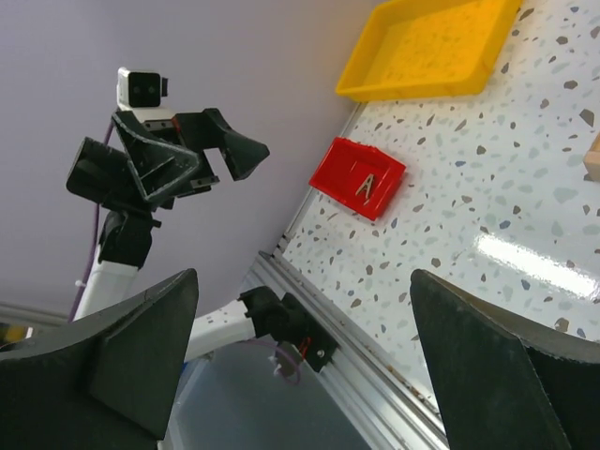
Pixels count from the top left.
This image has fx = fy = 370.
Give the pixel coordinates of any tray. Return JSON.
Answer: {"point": [427, 47]}
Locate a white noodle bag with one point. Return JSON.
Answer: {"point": null}
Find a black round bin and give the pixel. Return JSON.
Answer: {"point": null}
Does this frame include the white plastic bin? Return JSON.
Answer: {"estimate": false}
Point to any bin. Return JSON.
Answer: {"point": [361, 176]}
